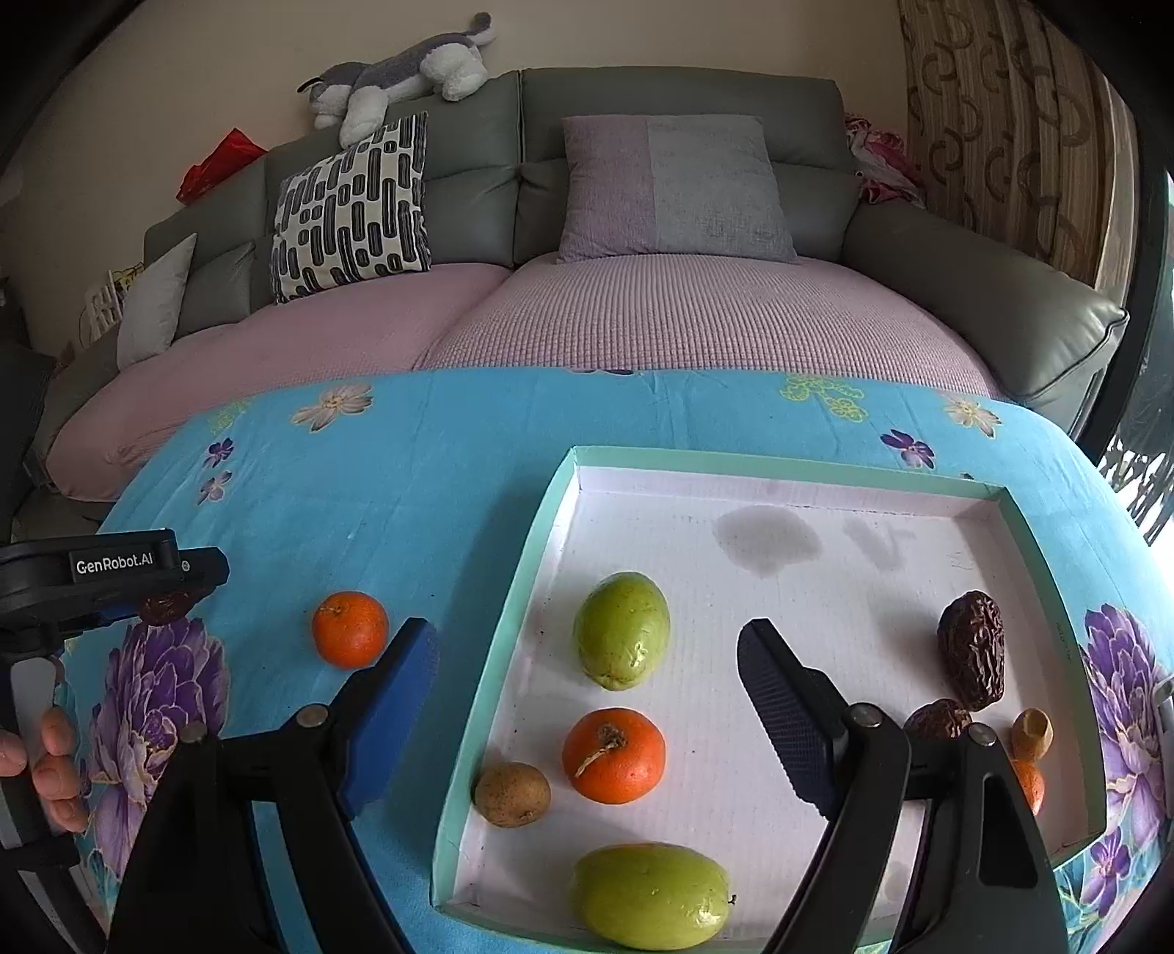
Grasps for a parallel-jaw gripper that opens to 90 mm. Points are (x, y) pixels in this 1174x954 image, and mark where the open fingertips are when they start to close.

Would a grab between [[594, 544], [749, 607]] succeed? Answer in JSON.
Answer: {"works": false, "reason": "misses"}

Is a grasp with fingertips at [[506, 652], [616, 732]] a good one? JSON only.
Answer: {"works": false, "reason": "slips"}

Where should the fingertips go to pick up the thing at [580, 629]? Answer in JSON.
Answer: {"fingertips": [[569, 615], [685, 679]]}

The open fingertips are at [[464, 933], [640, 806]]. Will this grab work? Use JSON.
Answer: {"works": false, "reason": "finger_hits_object"}

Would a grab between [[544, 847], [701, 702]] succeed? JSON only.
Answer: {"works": true}

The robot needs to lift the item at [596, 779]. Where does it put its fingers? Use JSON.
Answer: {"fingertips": [[532, 724], [706, 793]]}

